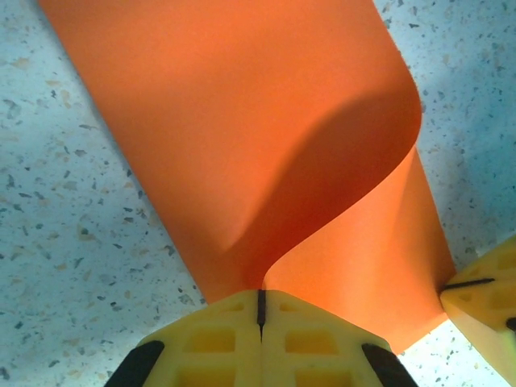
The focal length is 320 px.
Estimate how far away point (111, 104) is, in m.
0.09
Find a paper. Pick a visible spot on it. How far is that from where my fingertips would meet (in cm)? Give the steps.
Where the fingertips would meet: pixel (262, 308), depth ≈ 9.3 cm
Paper: pixel (262, 118), depth ≈ 10.4 cm
Ahead = object depth - fingertip depth = 10.4 - 9.3 = 1.1 cm
Right of the fingertips ≈ 0.0 cm
Down from the fingertips ≈ -5.9 cm
Total distance = sqrt(ahead^2 + right^2 + down^2) = sqrt(1.1^2 + 0.0^2 + (-5.9)^2) = 6.0 cm
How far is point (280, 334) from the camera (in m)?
0.07
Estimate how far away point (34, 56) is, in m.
0.08
